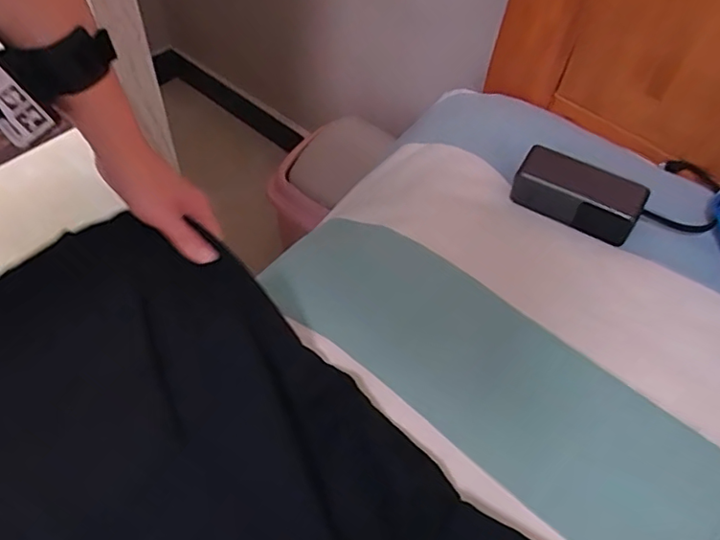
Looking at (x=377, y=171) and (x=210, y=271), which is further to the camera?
(x=377, y=171)

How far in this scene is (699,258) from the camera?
0.582 metres

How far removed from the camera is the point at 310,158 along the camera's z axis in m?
1.014

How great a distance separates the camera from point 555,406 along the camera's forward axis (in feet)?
1.714

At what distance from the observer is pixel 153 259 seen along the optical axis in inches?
17.61

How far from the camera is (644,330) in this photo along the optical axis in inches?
20.90

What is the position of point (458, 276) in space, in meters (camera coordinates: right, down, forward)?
(0.102, 0.006, 0.577)

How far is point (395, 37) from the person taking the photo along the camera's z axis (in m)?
1.116

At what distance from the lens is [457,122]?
73.8cm

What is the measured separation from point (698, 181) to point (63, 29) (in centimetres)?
65.8

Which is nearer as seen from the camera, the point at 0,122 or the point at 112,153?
the point at 0,122

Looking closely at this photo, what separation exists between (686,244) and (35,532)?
0.641 meters

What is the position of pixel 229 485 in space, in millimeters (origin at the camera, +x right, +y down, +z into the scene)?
(-100, 166, 428)

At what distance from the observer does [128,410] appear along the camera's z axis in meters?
0.427

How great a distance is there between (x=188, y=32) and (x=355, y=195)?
104.2cm

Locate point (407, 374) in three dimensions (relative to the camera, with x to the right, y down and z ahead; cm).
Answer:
(5.0, 11.2, 59.3)

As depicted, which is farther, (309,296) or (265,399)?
(309,296)

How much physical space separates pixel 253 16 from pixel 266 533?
1241mm

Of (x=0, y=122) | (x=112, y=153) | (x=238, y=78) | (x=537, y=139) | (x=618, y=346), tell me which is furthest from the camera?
(x=238, y=78)

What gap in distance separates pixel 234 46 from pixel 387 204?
0.991m

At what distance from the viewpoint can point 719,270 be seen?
576 millimetres

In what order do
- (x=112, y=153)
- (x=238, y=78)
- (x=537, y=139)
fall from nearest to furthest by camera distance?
1. (x=112, y=153)
2. (x=537, y=139)
3. (x=238, y=78)

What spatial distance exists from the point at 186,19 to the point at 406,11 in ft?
2.173
